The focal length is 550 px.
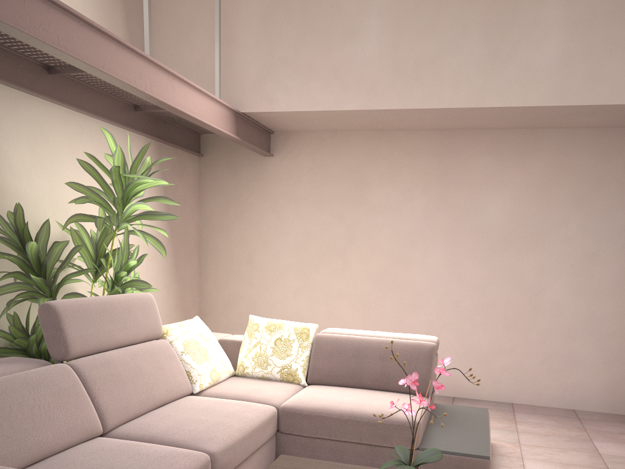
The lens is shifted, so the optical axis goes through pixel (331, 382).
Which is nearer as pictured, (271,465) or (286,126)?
(271,465)

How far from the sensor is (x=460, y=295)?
4784 millimetres

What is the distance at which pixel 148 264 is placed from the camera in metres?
4.53

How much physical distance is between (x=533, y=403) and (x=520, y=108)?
2.34 meters

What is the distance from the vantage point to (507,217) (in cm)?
456

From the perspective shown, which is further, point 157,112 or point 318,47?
point 157,112

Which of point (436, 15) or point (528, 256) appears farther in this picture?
point (528, 256)

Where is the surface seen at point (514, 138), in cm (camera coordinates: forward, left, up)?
(443, -146, 195)

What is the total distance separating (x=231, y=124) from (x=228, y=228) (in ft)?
3.81

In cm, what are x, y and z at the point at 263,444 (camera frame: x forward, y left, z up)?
(291, 36, -33)

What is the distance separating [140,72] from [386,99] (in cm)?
174

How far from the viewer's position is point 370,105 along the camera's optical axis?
4.02 m

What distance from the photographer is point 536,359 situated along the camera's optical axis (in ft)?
15.5

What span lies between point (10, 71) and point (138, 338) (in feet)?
5.54

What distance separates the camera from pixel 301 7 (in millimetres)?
4000

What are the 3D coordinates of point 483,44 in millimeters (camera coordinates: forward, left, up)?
(3748, -1033, 2290)

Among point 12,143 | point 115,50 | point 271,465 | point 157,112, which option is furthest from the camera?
point 157,112

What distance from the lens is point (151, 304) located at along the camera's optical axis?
120 inches

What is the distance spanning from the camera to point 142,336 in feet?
9.61

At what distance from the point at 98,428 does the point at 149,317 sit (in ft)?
2.73

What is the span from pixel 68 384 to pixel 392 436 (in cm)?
156

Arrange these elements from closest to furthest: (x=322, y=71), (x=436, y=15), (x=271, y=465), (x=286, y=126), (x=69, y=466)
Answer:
(x=69, y=466) → (x=271, y=465) → (x=436, y=15) → (x=322, y=71) → (x=286, y=126)

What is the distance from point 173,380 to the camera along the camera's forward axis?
2.98 meters
